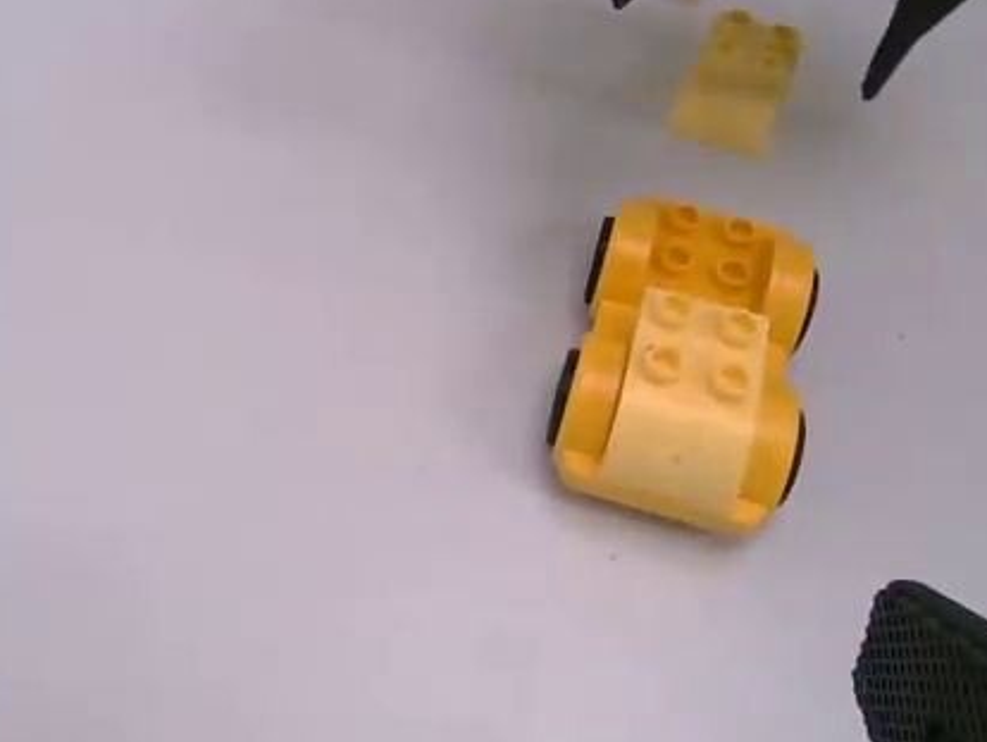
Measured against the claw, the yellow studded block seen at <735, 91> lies right.
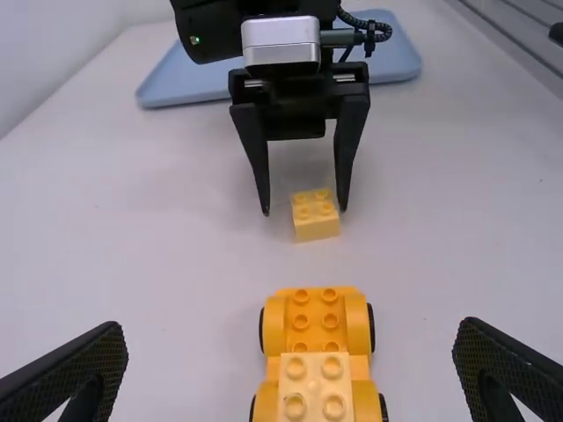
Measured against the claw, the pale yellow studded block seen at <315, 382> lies right.
